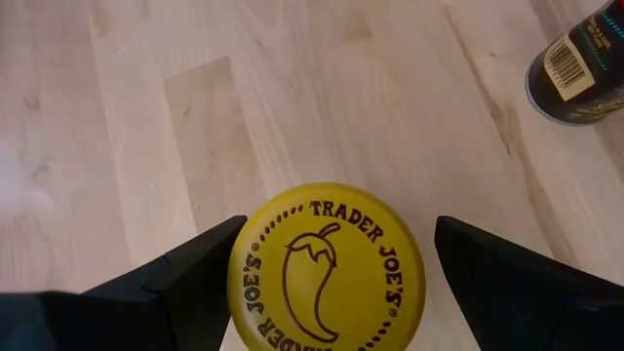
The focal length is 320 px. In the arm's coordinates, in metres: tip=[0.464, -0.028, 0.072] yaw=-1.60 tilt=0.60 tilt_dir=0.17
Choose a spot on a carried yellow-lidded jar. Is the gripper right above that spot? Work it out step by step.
Carried yellow-lidded jar: at (326, 273)
Going straight down, the gripper lands at: (343, 234)
Offset right in the image ≈ -0.003 m
Offset up in the image ≈ -0.011 m
Image right, in the arm's axes = (cos(yaw), sin(yaw)) = (cos(-1.60), sin(-1.60)) = (-0.029, -1.000)
Image up, in the arm's axes = (-sin(yaw), cos(yaw)) = (1.000, -0.029)
Move = offset right × image right + offset up × image up = -0.003 × (-0.029, -1.000) + (-0.011) × (1.000, -0.029) = (-0.011, 0.003) m
Goal = tip + move = (0.464, -0.028) + (-0.011, 0.003) = (0.453, -0.025) m
Distance to move = √((-0.011)² + 0.003²) = 0.011 m
Lined up (within 0.02 m)? 0.011 < 0.02, so yes
